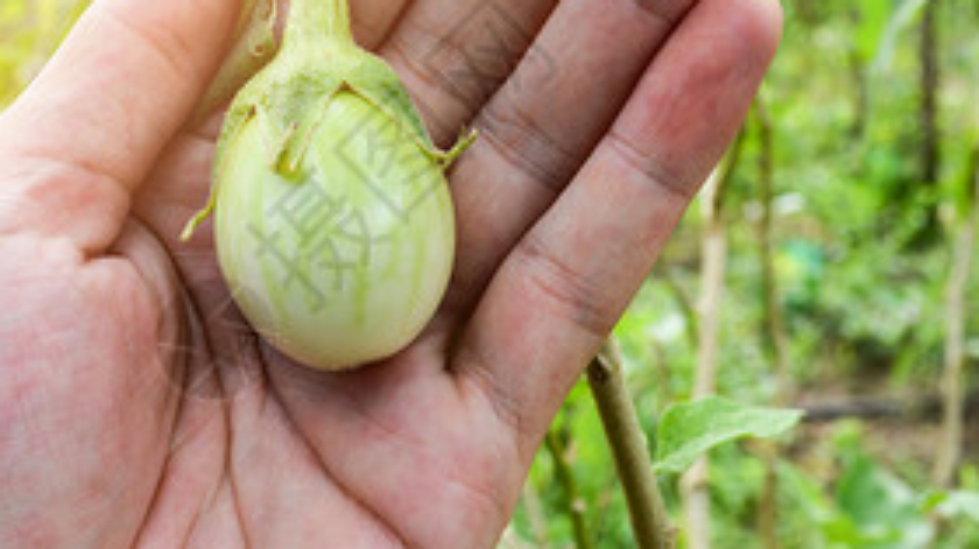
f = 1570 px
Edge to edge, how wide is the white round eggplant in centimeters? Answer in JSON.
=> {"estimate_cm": 3.2}
